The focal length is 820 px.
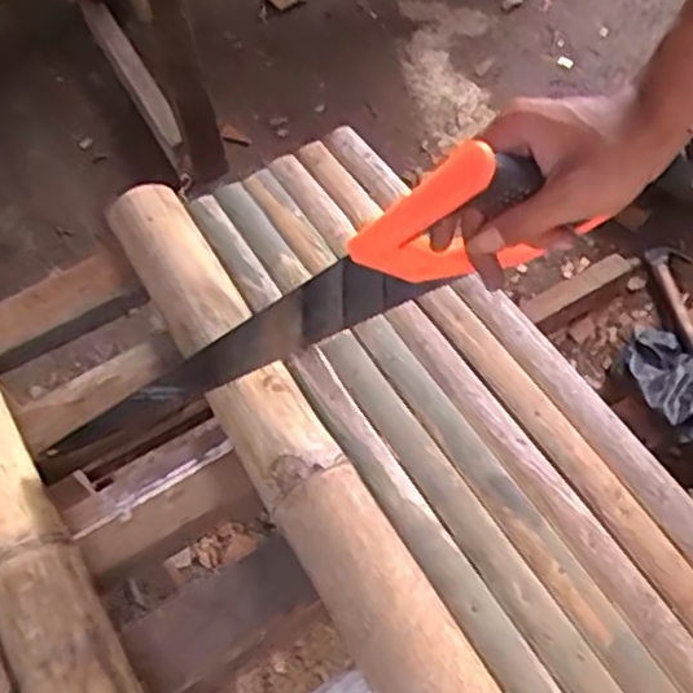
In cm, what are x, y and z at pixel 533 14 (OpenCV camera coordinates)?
(35.6, -63.1, 153.5)

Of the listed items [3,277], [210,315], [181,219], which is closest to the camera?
[210,315]

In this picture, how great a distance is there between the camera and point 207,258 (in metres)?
0.725

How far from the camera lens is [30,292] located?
75.5 cm

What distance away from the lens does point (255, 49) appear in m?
1.534

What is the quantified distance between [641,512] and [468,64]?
1.128 metres

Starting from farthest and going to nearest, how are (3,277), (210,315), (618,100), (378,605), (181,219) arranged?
1. (3,277)
2. (181,219)
3. (210,315)
4. (378,605)
5. (618,100)

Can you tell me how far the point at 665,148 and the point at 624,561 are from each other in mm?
283

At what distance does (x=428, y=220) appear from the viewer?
439 millimetres

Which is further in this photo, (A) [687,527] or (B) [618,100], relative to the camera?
(A) [687,527]

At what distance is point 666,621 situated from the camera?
0.525 m

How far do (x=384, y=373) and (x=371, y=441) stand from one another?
0.061m

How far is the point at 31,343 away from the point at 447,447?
0.372 meters

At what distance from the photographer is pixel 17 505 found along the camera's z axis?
0.601m

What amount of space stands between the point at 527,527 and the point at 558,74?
1110 millimetres

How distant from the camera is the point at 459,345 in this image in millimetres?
671

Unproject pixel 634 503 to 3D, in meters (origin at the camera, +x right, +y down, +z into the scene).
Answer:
(0.206, 0.113, 0.571)

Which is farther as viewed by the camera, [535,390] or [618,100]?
[535,390]

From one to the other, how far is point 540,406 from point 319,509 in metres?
0.189

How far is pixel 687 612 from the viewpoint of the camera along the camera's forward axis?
1.730 ft

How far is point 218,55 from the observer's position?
4.887ft

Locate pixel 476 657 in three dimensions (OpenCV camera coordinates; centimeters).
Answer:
(8.2, 19.8, 51.5)

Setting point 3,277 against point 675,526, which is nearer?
point 675,526
